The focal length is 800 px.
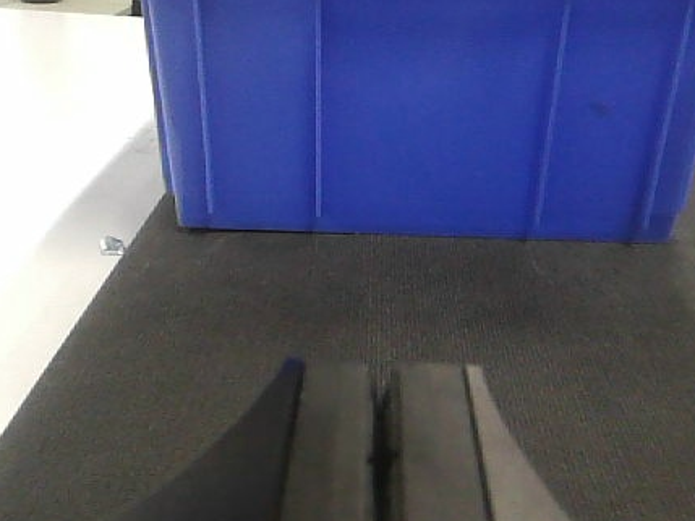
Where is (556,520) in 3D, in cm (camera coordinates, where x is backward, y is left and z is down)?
(-8.4, -2.2, 2.7)

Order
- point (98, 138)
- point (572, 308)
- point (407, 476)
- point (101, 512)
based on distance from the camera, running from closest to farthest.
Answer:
point (407, 476), point (101, 512), point (572, 308), point (98, 138)

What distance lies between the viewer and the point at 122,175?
650mm

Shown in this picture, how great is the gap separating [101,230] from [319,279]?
18.1 centimetres

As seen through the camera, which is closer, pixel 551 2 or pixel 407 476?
pixel 407 476

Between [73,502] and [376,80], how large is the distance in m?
0.274

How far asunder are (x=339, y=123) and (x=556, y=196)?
0.140 meters

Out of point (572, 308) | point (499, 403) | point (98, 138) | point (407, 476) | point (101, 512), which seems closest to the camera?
point (407, 476)

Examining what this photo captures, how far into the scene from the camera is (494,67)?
17.65 inches

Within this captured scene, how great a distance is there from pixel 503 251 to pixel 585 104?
9.9cm

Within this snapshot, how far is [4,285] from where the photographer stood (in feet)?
1.548

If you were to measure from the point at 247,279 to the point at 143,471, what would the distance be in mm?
159

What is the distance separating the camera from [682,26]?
0.435m

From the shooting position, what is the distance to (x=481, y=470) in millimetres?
90

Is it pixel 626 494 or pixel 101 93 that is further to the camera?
pixel 101 93

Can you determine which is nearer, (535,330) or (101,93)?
(535,330)

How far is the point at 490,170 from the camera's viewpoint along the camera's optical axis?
0.481 meters

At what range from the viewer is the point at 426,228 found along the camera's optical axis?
50.2 cm

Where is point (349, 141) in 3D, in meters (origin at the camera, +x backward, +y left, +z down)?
(-0.473, -0.001, -0.071)

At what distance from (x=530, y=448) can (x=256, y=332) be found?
146 millimetres

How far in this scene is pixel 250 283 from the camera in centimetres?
44.4

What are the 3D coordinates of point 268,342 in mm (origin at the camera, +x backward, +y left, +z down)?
(-390, 38, 39)

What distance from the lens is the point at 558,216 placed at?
1.620 feet
